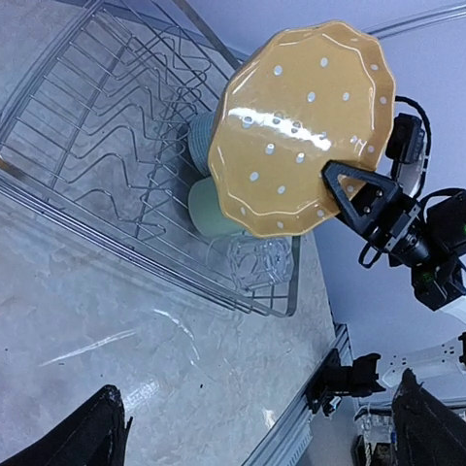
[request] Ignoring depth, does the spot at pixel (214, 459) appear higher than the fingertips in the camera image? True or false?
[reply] False.
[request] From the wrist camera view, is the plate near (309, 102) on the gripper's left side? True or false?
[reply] False.
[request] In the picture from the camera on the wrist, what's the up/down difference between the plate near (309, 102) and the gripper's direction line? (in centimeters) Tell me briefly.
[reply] 6.8 cm up relative to the gripper axis.
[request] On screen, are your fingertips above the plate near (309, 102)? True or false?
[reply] False.
